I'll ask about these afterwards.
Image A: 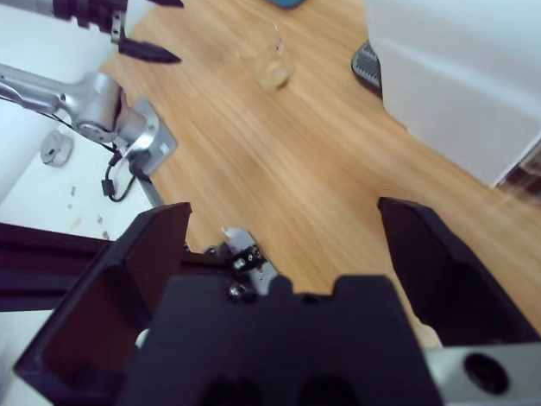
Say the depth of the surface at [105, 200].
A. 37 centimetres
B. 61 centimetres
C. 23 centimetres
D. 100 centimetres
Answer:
B.
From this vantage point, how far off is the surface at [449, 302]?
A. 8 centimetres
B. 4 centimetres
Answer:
A.
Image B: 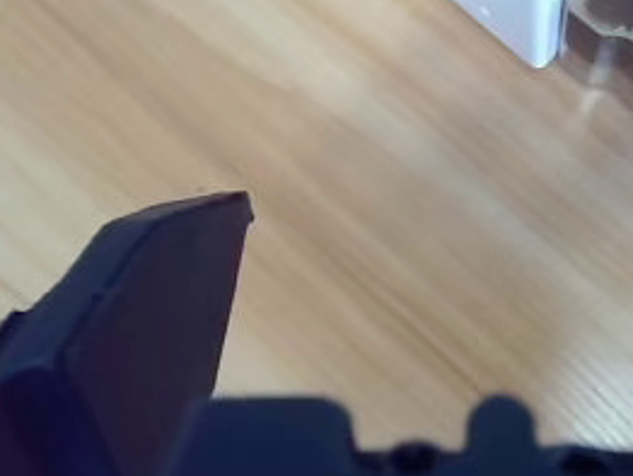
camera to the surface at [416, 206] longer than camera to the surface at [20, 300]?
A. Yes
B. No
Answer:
B.
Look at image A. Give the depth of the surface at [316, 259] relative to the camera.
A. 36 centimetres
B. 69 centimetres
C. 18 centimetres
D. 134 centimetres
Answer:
A.
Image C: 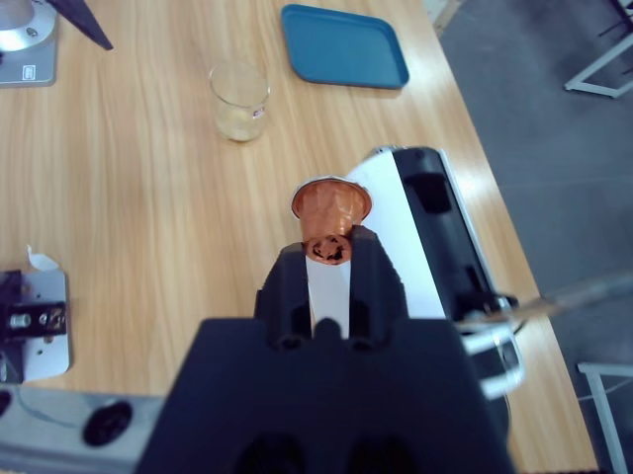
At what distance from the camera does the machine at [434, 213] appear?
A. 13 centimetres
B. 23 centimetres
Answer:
B.
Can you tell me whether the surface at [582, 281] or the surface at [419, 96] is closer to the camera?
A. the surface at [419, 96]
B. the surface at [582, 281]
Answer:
A.
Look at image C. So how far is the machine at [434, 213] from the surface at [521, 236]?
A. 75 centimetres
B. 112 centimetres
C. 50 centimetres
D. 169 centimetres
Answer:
D.
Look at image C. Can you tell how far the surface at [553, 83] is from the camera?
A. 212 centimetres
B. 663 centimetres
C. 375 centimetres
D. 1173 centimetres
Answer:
A.
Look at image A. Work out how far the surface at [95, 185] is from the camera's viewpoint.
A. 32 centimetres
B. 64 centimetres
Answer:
B.
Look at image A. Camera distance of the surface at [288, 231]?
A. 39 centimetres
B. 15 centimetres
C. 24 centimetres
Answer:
A.
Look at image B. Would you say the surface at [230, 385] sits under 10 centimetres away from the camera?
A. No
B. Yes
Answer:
A.
